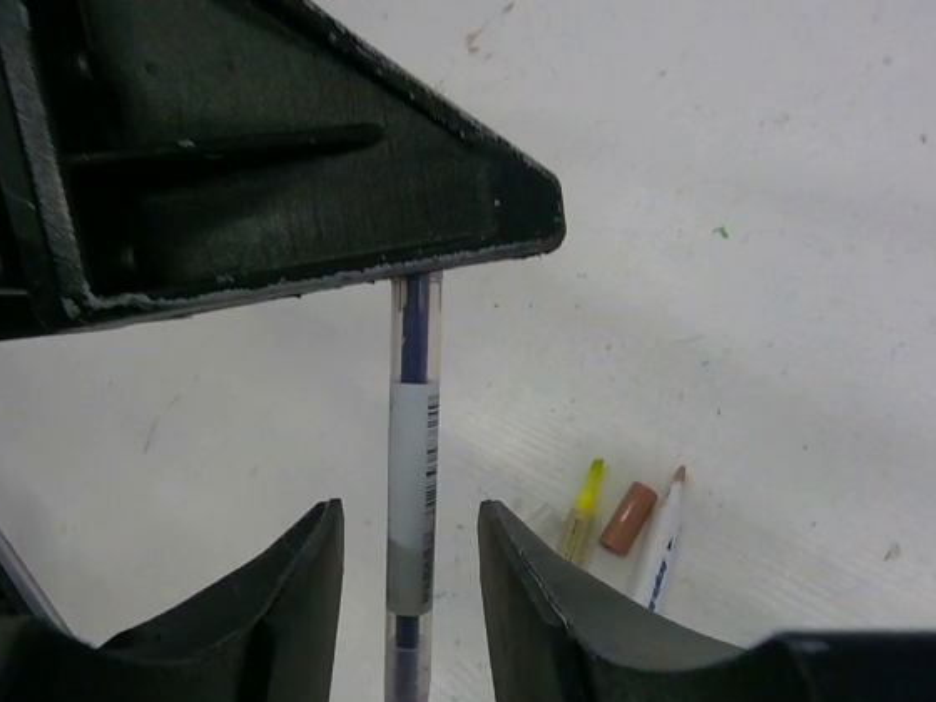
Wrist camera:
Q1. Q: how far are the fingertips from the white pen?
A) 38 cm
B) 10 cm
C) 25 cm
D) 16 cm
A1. D

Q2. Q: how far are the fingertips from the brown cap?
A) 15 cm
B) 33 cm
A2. A

